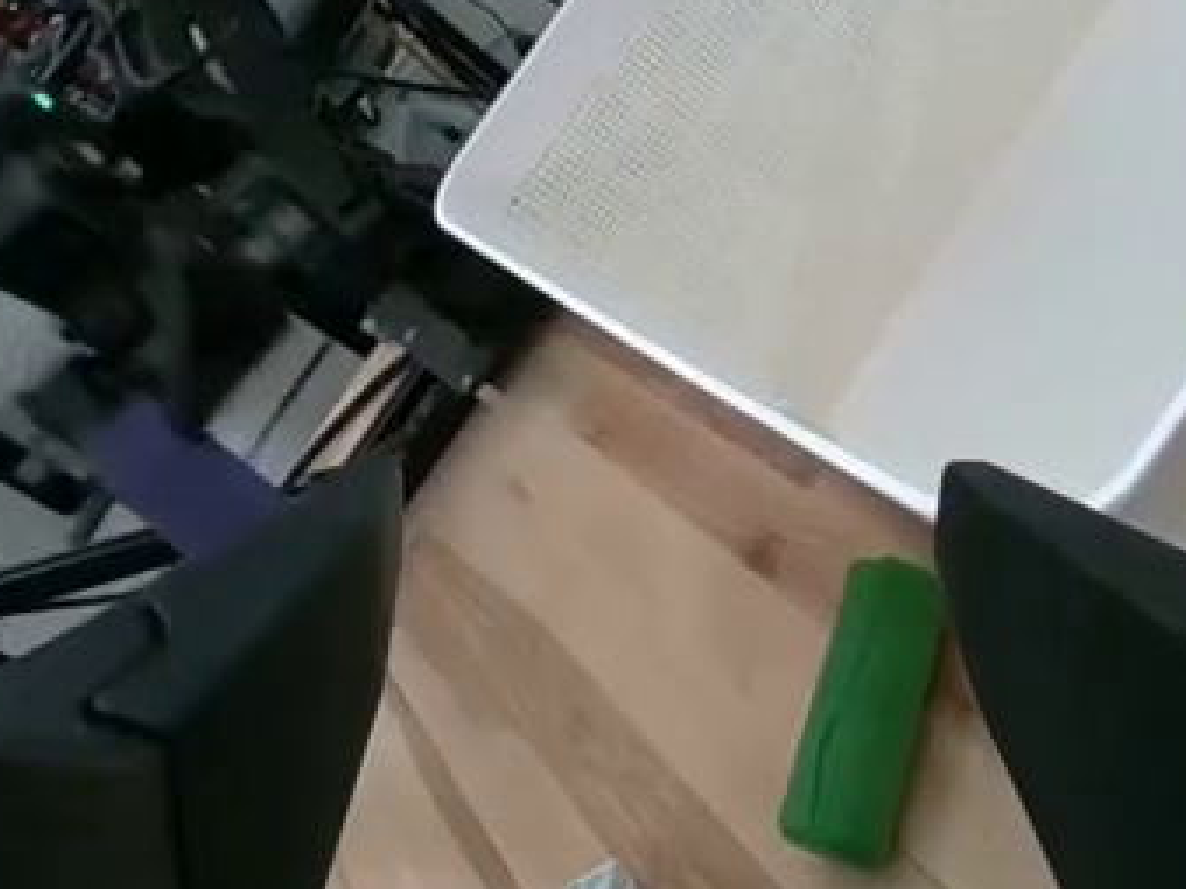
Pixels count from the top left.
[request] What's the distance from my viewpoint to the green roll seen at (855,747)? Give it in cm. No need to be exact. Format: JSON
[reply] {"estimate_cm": 40}
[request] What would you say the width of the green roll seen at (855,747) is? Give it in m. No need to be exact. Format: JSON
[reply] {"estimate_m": 0.04}
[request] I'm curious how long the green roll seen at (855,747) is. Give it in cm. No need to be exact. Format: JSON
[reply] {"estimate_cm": 11}
